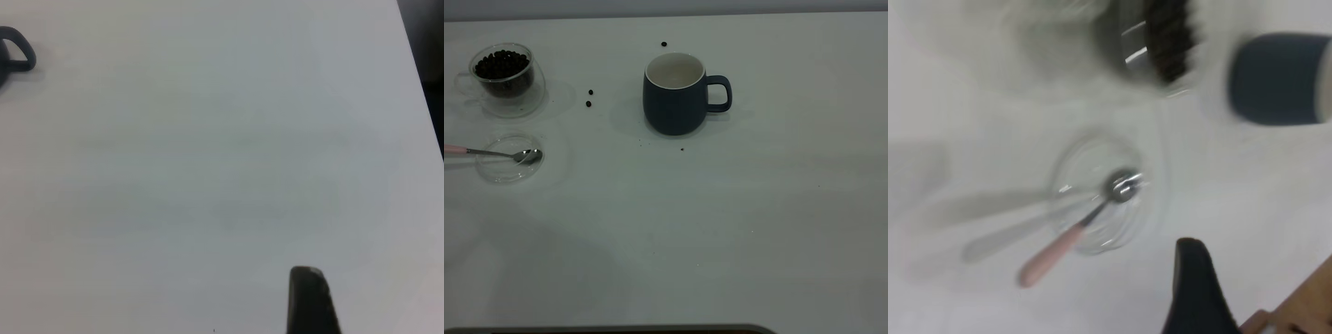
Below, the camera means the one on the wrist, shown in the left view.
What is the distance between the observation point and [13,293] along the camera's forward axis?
45.8 cm

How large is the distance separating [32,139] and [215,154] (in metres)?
0.201

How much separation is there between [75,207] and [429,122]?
401 millimetres

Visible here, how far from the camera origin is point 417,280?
475mm

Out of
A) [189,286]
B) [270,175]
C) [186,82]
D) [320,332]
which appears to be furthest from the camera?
[186,82]

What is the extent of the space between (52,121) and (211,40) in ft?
0.715

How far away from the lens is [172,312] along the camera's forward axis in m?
0.454

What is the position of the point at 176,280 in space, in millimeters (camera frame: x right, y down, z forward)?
(-43, 108, 468)

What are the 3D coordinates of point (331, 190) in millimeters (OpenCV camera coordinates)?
(116, 25, 519)

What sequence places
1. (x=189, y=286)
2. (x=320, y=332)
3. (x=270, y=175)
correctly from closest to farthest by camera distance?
1. (x=320, y=332)
2. (x=189, y=286)
3. (x=270, y=175)

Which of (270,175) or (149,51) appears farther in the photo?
(149,51)

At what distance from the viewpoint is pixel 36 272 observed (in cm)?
46.9

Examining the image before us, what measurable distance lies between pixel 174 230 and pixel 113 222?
0.203 ft

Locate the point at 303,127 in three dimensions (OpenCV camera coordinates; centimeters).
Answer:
(9.2, -4.5, 55.7)

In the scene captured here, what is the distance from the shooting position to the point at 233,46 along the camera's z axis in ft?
2.009

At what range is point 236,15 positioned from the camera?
0.638 meters

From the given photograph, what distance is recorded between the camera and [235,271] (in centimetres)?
47.4

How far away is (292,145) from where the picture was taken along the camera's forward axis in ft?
1.786

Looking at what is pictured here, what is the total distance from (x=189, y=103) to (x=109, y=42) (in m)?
0.134

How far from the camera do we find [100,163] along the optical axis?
1.730 ft

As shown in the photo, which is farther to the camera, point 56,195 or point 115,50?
point 115,50

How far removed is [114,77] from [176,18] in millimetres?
120

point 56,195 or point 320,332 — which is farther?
point 56,195
